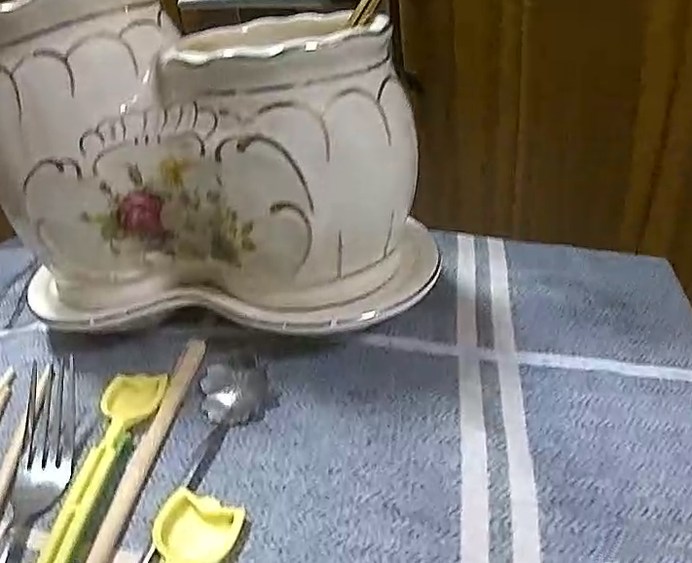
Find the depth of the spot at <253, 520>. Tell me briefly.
16.6 centimetres.

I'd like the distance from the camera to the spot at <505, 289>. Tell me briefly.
Somewhere near 26.1 centimetres.

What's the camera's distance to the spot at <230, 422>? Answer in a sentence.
It's roughly 20.2 centimetres from the lens.

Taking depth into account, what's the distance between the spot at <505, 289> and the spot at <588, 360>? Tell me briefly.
About 5.6 centimetres apart.

